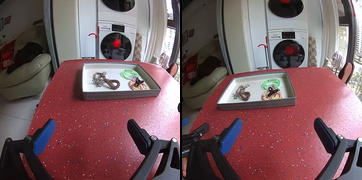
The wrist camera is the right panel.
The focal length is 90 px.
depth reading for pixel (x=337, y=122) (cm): 18.8
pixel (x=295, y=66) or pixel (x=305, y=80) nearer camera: pixel (x=305, y=80)
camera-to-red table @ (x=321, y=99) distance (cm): 27.9
